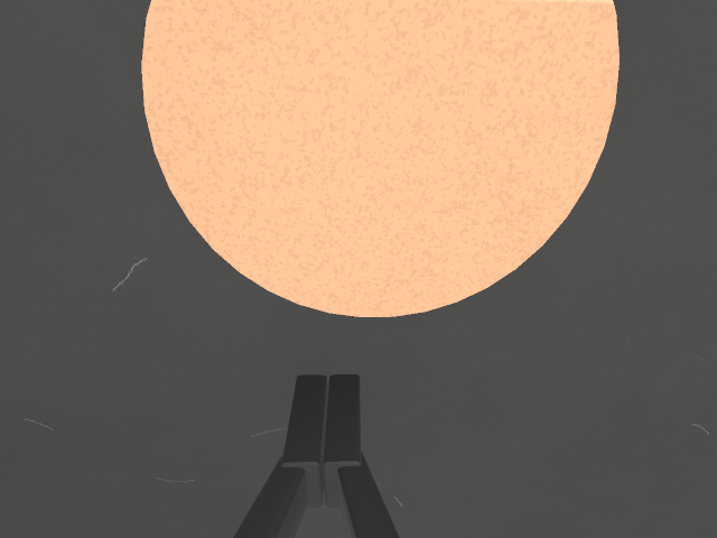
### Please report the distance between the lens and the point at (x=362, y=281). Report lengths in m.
0.115

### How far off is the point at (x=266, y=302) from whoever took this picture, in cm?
12.2

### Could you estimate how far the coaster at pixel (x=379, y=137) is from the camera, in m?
0.096

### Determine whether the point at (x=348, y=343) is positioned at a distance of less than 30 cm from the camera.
Yep.

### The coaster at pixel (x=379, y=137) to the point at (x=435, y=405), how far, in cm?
8.9

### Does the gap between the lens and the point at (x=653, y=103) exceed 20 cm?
Nope.

